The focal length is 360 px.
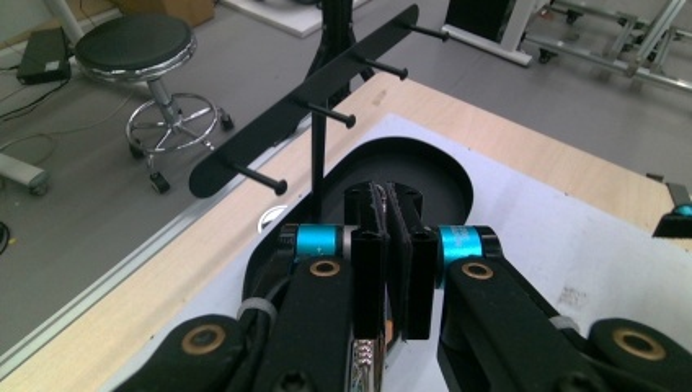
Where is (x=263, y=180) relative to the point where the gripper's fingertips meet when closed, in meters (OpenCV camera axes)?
(-0.053, -0.016, 0.073)

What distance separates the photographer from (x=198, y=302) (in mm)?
333

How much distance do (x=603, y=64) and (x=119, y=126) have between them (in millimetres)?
2139

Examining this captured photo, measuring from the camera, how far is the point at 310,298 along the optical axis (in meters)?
0.06

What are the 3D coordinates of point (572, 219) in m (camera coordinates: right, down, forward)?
(0.257, 0.027, 0.401)

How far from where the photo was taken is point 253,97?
155.3 centimetres

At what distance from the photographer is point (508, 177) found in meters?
0.44

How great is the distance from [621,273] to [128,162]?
1.45 meters

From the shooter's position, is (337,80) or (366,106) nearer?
(337,80)

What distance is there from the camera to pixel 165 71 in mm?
952

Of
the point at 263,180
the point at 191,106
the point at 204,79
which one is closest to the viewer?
the point at 263,180

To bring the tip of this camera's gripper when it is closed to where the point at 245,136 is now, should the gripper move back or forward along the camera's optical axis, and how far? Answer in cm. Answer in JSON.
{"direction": "forward", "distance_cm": 8.9}

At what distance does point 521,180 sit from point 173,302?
416mm

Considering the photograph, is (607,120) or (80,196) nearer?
(80,196)

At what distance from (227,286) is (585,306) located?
13.63 inches

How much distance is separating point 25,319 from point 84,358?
2.999 feet

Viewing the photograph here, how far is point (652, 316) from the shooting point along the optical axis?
33.4cm

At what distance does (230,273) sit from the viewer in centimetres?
35.3

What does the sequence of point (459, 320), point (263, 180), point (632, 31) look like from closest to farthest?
point (459, 320) → point (263, 180) → point (632, 31)

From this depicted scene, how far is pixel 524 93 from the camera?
1.61 meters

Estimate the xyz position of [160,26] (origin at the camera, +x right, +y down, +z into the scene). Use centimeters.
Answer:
(-54.4, -49.6, 103.1)

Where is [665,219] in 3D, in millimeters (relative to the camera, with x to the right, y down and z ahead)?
(258, 19, 284)

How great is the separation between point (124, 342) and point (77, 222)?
104.9 cm

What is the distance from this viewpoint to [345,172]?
1.395 ft

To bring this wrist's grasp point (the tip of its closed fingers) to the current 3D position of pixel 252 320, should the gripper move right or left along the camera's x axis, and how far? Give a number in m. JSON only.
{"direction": "left", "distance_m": 0.027}

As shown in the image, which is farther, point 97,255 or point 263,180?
point 97,255

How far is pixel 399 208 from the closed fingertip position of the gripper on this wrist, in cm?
1.9
